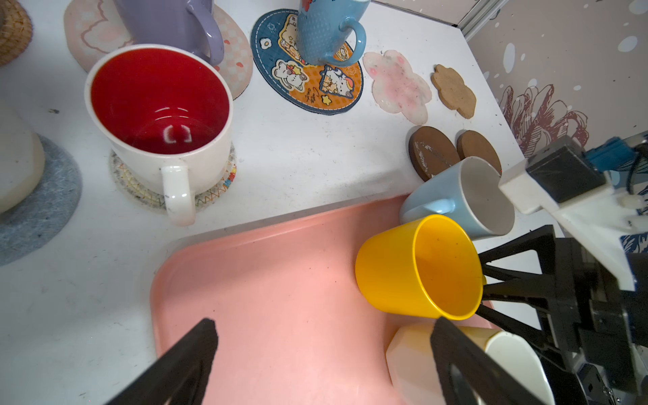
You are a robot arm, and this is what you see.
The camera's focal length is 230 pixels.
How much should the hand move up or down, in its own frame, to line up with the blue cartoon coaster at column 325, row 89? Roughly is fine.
It's 70 mm up.
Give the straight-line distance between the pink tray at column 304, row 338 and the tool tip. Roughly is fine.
It's 147 mm.
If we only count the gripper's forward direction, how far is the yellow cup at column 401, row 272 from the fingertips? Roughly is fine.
Approx. 88 mm.
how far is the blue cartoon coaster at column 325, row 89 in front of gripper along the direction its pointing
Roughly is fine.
306 mm from the fingertips.
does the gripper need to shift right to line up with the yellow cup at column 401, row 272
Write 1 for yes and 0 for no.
1
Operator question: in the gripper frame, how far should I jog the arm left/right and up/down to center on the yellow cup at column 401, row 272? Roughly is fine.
Move the gripper 69 mm right and 56 mm down.
